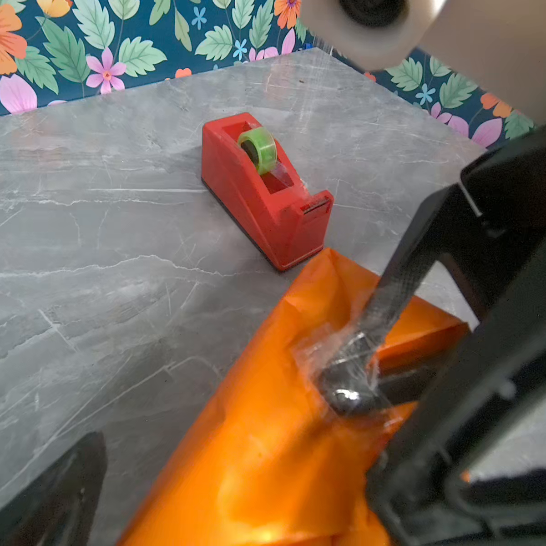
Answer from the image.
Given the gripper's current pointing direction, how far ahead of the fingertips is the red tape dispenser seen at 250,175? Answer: 227 mm.
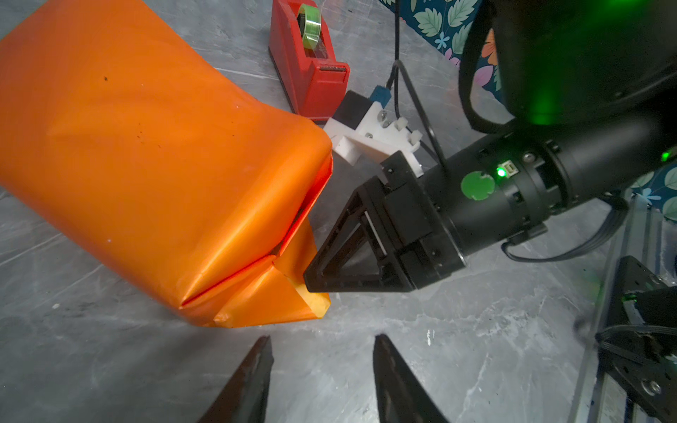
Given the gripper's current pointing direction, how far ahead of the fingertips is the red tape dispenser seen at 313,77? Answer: 223 mm.
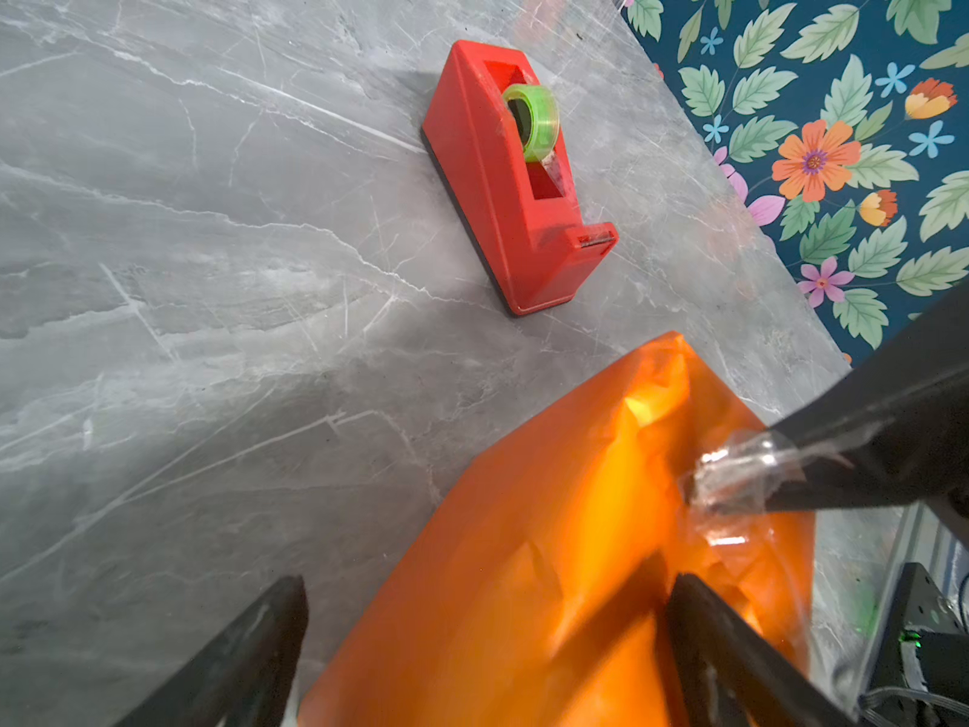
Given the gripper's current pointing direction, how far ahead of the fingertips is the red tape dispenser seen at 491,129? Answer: 215 mm.
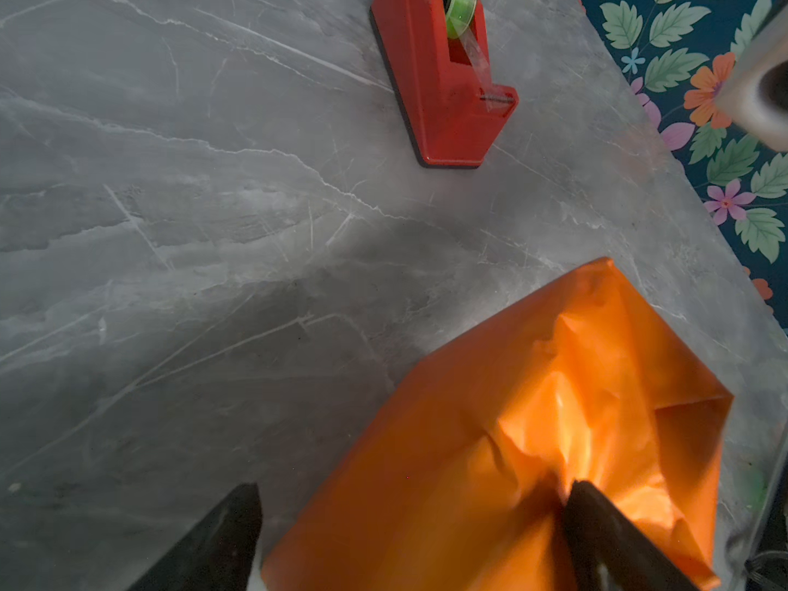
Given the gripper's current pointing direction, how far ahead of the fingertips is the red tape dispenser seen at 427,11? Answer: 225 mm.
